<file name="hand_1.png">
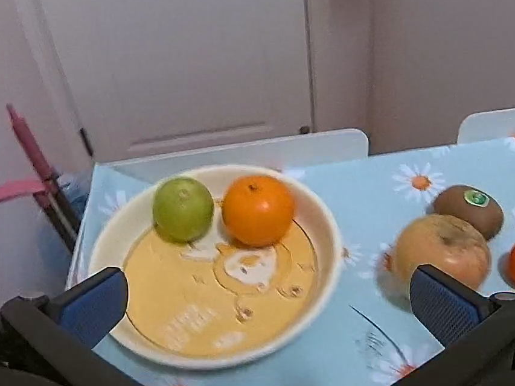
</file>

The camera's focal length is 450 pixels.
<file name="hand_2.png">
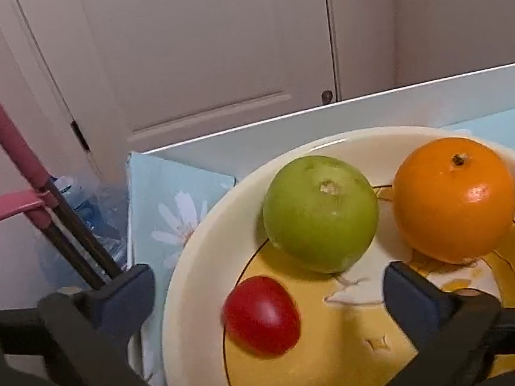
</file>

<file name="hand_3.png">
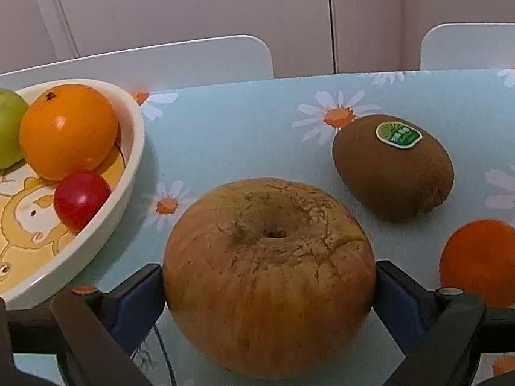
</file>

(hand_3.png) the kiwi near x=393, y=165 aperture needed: 4.7 cm
